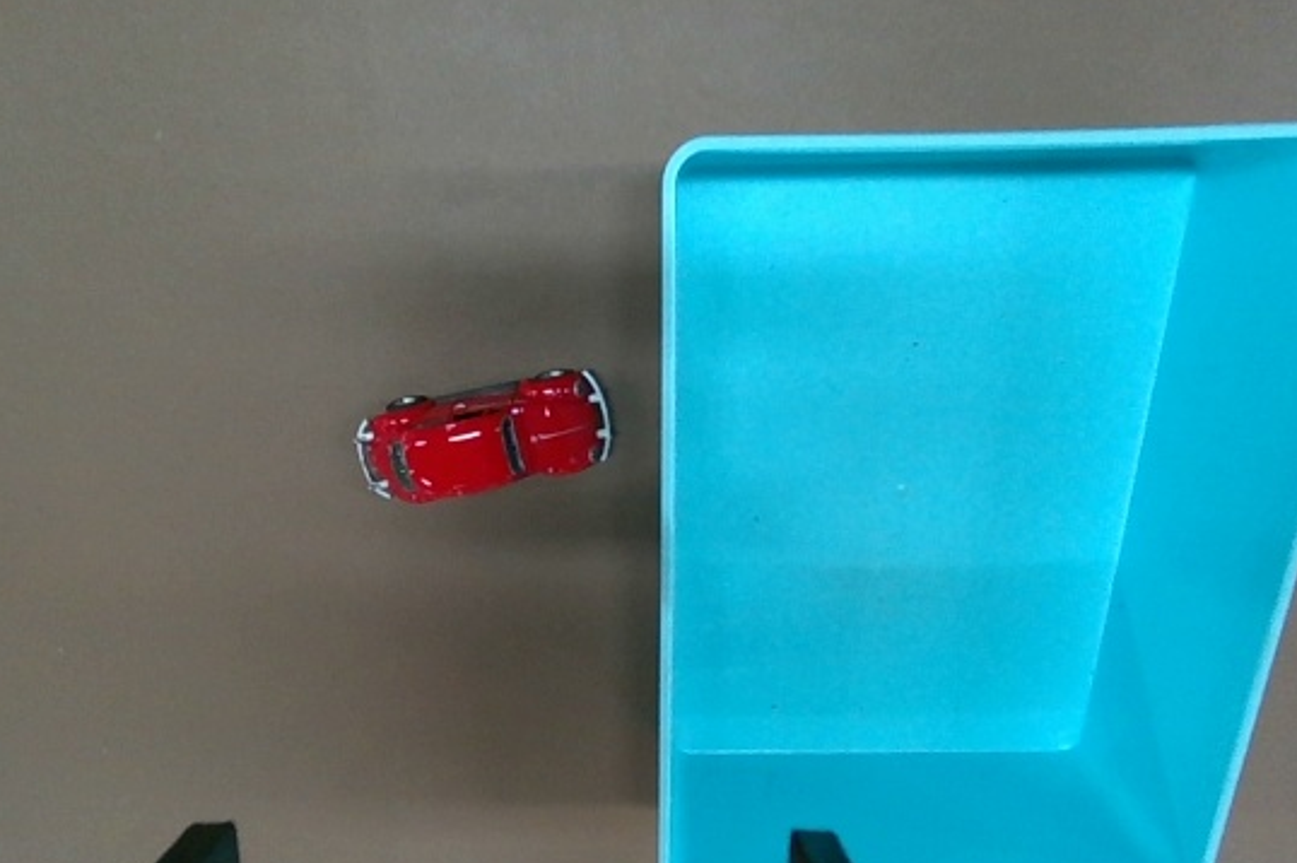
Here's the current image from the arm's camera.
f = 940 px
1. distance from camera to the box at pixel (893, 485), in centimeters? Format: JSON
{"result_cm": 44}
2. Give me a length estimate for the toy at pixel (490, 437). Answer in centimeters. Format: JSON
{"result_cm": 12}
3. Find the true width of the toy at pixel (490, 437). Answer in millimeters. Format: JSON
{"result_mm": 45}
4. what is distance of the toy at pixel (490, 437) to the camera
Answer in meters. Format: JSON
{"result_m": 0.40}
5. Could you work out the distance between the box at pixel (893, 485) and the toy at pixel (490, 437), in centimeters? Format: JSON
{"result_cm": 19}
